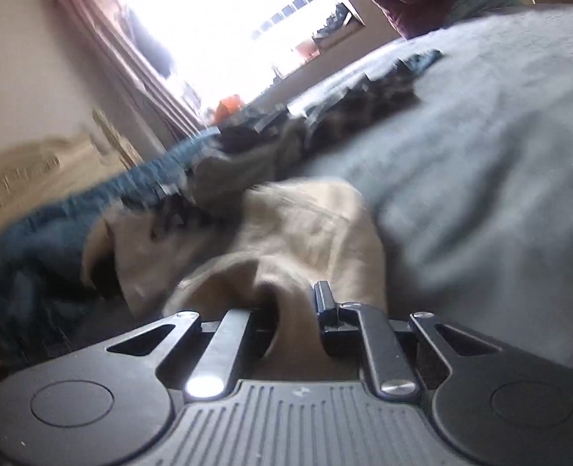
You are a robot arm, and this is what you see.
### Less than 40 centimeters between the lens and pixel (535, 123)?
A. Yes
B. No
A

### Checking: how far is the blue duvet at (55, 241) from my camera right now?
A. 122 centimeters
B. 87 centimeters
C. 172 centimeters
B

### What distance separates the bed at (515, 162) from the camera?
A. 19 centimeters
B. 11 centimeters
A

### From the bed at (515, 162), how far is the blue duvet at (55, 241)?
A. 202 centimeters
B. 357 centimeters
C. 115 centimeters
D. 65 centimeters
C

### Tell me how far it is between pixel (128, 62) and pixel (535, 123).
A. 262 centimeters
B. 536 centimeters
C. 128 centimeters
A

